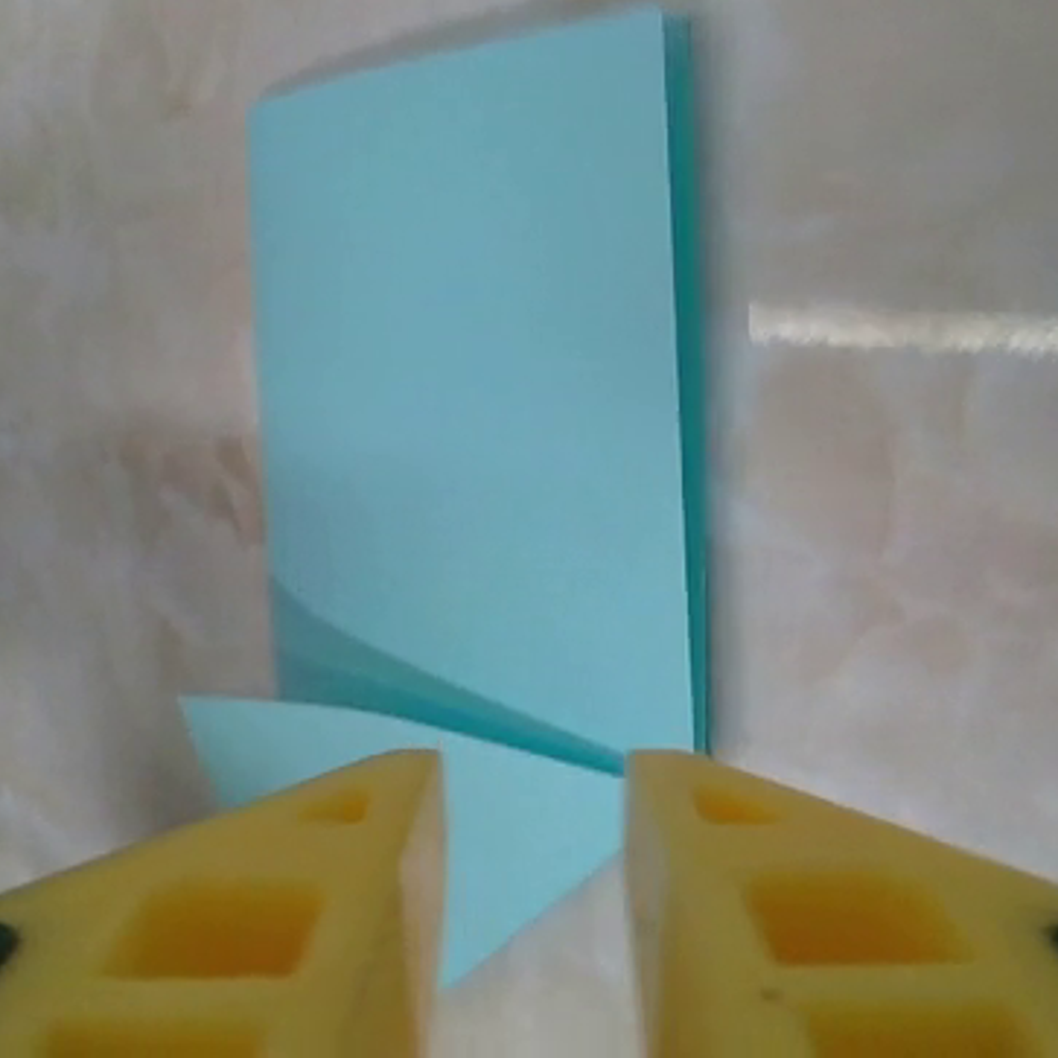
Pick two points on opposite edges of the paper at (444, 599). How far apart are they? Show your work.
True size ≈ 15.0 cm
Endpoints: (434, 57), (452, 978)
Size in pixels = √((452 − 434)² + (978 − 57)²) = 921 px
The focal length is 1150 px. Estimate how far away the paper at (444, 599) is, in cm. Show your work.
Distance = focal length × true size ÷ size in pixels = 1150 × 15.0 ÷ 921 = 18.7 cm
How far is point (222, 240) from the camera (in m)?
0.215
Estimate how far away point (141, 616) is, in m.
0.243
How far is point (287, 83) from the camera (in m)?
0.200
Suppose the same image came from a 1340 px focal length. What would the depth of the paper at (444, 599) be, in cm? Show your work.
Distance = focal length × true size ÷ size in pixels = 1340 × 15.0 ÷ 921 = 21.8 cm
